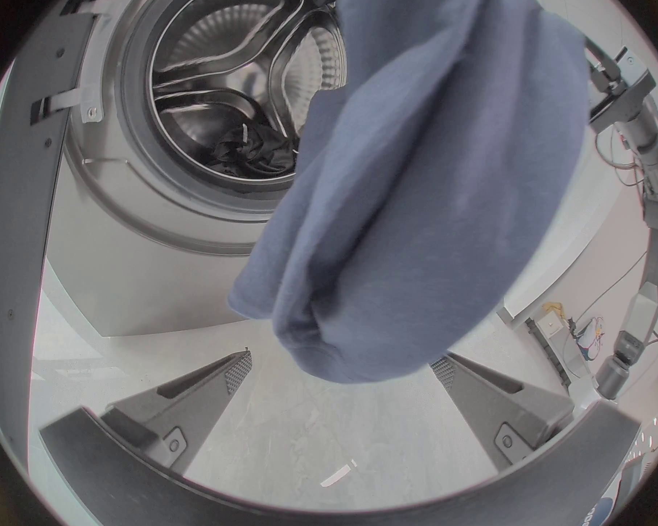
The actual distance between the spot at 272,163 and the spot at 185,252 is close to 0.20 metres.
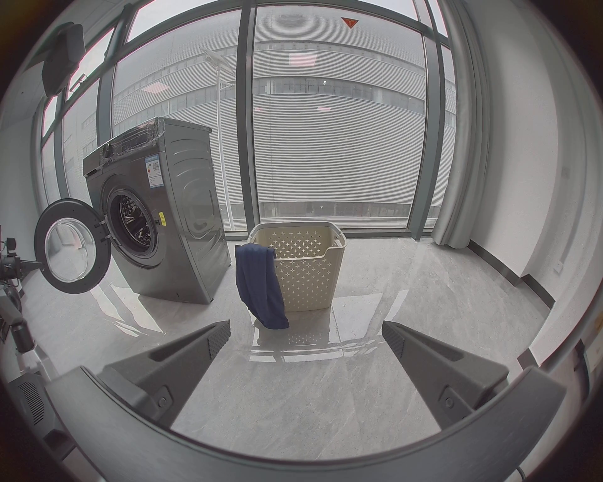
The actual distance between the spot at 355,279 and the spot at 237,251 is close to 0.69 metres.
